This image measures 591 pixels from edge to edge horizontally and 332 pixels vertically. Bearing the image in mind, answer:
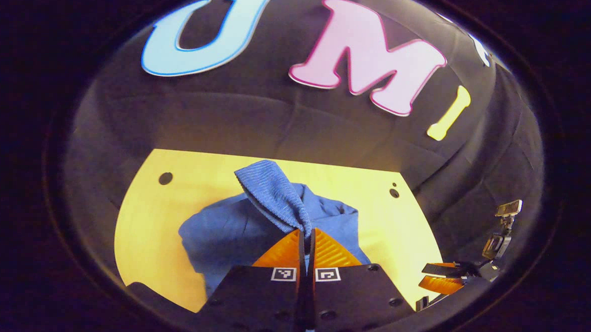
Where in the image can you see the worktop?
(150, 214)

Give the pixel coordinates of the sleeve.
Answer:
(273, 194)

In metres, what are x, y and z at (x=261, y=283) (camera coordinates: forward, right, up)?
(0.055, -0.017, -0.063)

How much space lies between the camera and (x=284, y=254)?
9.2cm

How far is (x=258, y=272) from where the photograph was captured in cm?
6.4

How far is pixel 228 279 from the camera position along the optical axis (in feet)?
0.182

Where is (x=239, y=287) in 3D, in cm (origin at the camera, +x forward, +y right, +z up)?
(5.0, -2.8, -6.3)

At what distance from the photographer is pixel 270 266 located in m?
0.077

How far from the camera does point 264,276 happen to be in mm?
61

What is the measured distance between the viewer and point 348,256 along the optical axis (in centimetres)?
8.4

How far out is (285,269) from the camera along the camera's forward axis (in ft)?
0.225

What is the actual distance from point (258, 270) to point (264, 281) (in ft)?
0.035

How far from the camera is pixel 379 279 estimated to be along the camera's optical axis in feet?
0.165
